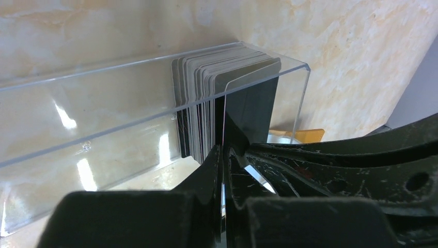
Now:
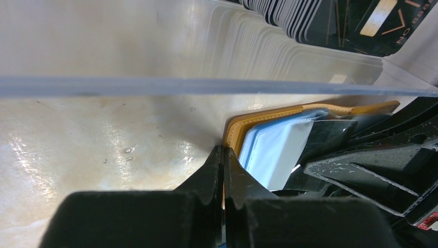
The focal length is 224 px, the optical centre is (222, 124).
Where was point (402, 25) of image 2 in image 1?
moved
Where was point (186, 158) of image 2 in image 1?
hidden
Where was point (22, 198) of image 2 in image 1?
hidden
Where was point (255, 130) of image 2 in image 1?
hidden
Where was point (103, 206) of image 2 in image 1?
on the gripper
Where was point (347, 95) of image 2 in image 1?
[283, 125]
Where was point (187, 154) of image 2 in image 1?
hidden
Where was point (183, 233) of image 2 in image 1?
on the gripper
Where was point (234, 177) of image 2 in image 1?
on the gripper
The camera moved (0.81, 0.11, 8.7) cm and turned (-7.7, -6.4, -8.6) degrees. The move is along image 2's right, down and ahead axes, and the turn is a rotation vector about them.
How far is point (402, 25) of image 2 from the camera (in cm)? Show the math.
In image 1: it moved, so can't triangulate
Depth by eye ~ 7.5 cm
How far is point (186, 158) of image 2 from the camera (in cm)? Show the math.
In image 1: hidden, so can't triangulate
Depth by eye ~ 14.2 cm
